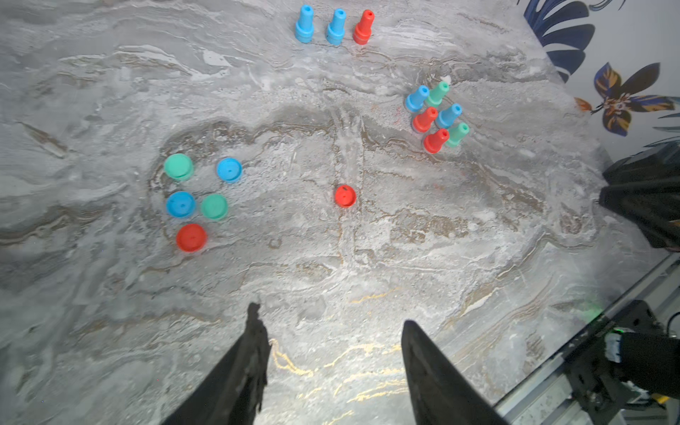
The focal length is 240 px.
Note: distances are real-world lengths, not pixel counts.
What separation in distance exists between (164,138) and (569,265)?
56.8 centimetres

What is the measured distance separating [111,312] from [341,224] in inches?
8.98

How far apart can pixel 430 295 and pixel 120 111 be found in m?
0.402

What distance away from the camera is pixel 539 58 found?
482mm

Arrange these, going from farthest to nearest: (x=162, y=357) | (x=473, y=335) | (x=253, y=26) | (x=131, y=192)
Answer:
(x=253, y=26) > (x=473, y=335) > (x=131, y=192) > (x=162, y=357)

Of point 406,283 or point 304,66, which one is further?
point 304,66

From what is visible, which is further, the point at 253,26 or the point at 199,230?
the point at 253,26

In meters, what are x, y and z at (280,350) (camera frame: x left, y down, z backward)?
(0.053, 0.139, -0.235)

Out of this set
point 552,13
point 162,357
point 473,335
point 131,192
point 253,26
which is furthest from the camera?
point 552,13

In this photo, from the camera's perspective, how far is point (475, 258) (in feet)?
1.048

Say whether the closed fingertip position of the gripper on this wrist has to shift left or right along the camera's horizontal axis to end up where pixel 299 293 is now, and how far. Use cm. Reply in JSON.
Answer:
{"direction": "left", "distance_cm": 3.8}

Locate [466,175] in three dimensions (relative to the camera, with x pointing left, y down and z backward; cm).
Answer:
(-19.6, -3.5, -35.4)

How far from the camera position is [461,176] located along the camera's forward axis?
35.1cm

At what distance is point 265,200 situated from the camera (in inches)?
10.66

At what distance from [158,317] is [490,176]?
0.446 meters

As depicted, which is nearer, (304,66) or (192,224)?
(192,224)

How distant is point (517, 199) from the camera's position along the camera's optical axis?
366 mm

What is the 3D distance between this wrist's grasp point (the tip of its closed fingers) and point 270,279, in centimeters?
17.1

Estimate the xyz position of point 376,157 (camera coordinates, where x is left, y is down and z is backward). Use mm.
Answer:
(-57, -54, -323)

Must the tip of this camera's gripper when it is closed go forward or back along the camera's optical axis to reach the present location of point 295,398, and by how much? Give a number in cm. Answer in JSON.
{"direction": "forward", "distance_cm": 13.3}

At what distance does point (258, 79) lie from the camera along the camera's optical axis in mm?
311

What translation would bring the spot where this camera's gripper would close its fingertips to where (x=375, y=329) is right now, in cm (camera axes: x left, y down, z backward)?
(-4.5, 8.3, -16.8)

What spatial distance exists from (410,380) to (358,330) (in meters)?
0.182

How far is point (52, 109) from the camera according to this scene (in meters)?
0.242

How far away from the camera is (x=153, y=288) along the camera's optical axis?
0.223 m

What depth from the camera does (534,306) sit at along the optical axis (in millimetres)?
322

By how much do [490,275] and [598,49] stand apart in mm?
526
